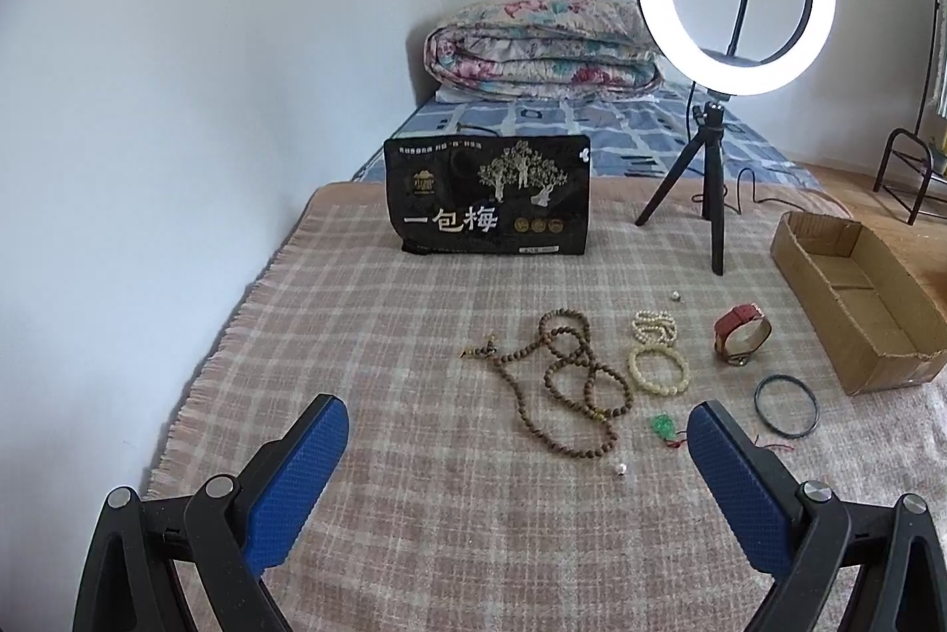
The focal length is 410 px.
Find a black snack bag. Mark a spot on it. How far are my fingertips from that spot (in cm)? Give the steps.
Where the fingertips would meet: pixel (512, 390), depth ~ 13.1 cm
Black snack bag: pixel (458, 192), depth ~ 46.1 cm
Ahead = object depth - fingertip depth = 46.1 - 13.1 = 33.0 cm
Right of the fingertips ~ -6.3 cm
Down from the fingertips ~ -13.8 cm
Total distance = sqrt(ahead**2 + right**2 + down**2) = sqrt(33.0**2 + (-6.3)**2 + (-13.8)**2) = 36.3 cm
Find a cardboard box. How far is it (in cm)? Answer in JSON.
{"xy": [839, 258], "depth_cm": 45.9}
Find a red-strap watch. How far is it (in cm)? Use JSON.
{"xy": [736, 349], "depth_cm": 35.4}
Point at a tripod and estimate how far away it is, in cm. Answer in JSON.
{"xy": [710, 119], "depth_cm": 41.2}
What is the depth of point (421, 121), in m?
1.040
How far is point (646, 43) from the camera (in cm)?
99.4
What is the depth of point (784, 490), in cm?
6.4
